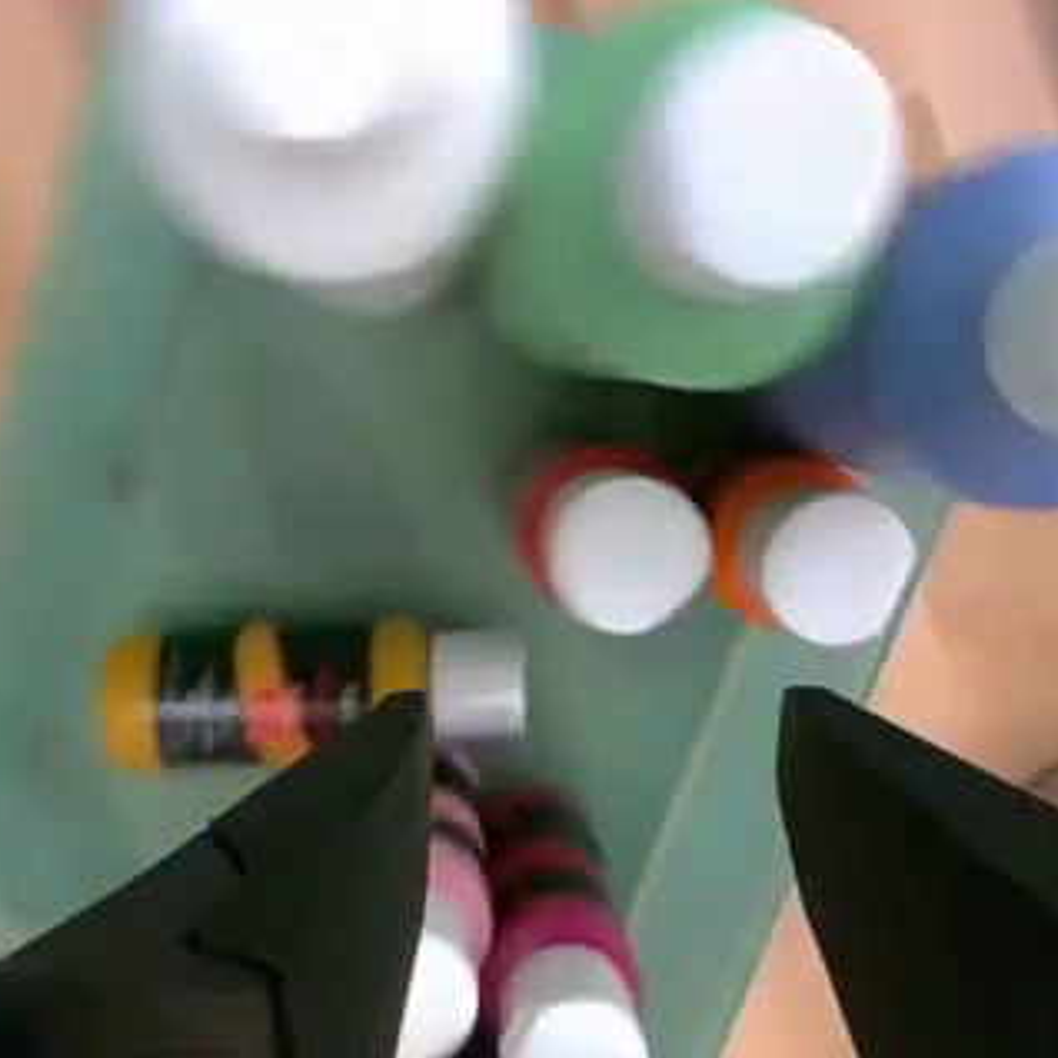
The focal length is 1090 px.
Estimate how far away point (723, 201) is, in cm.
11.2
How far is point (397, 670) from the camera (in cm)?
25.3
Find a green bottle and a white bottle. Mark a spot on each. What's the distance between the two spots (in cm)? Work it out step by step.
Green bottle: pixel (706, 197), depth ≈ 11.2 cm
White bottle: pixel (321, 84), depth ≈ 10.6 cm
Offset across the image ≈ 4.0 cm
Depth offset = 11.2 - 10.6 = 0.6 cm
Distance = √(offset across the image² + depth offset²) = √(4.0² + 0.6²) = 4.0 cm
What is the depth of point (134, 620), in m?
0.28
